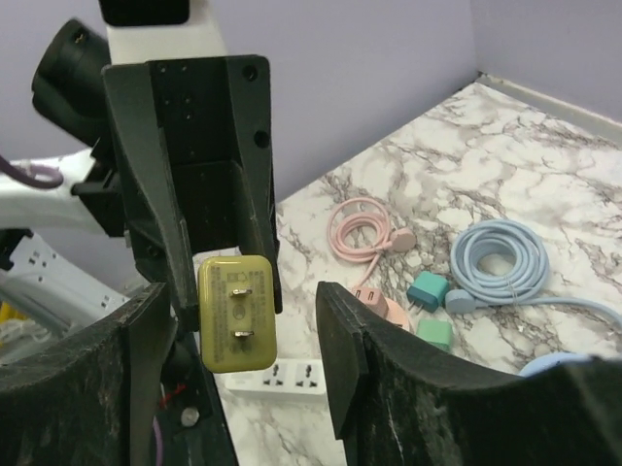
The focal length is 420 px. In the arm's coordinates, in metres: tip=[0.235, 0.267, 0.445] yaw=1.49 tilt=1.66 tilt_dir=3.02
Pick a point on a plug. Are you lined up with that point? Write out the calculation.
Plug: pixel (237, 313)
Going straight down, the gripper lands at: (244, 287)
Gap right in the image ~ -0.002 m
Gap up in the image ~ -0.010 m
Image right, in the arm's axes = (cos(yaw), sin(yaw)) = (cos(1.49), sin(1.49)) = (0.081, 0.997)
Image up, in the arm's axes = (-sin(yaw), cos(yaw)) = (-0.997, 0.081)
Move = gap right * image right + gap up * image up = -0.002 * (0.081, 0.997) + (-0.010) * (-0.997, 0.081) = (0.010, -0.003) m
Goal = tip + move = (0.235, 0.267) + (0.010, -0.003) = (0.245, 0.264) m
Distance to move = sqrt(0.010**2 + (-0.003)**2) = 0.010 m
Lined up (within 0.02 m)? 0.010 < 0.02, so yes
